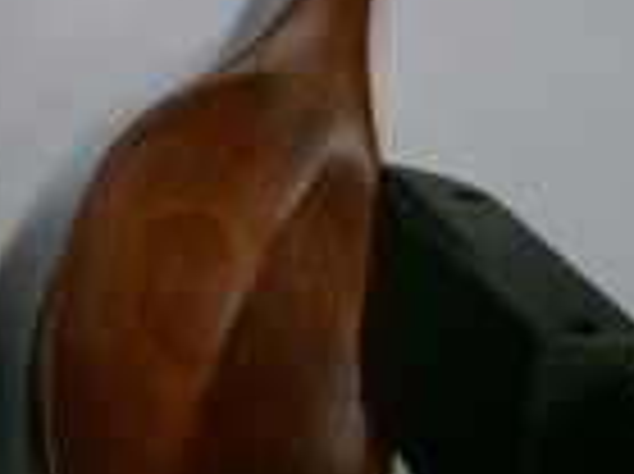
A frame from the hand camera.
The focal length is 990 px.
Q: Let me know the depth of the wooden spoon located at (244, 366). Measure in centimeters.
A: 8.8 centimeters.
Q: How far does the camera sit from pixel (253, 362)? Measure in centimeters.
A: 8.8 centimeters.
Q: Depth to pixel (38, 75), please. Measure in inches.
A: 4.8 inches.
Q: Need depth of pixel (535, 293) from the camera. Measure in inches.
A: 3.0 inches.
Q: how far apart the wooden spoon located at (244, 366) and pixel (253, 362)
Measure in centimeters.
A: 0.1 centimeters.
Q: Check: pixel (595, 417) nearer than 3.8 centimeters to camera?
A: No.
